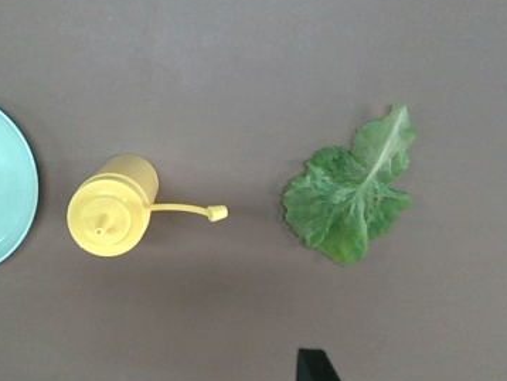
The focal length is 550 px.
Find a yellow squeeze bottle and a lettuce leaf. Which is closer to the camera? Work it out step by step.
Yellow squeeze bottle: at (109, 208), depth ≈ 41.0 cm
Lettuce leaf: at (342, 203), depth ≈ 56.3 cm
Compare the depths: 41.0 < 56.3
Answer: yellow squeeze bottle
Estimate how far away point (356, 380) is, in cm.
60.6
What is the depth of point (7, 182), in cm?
57.7
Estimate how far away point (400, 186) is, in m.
0.578
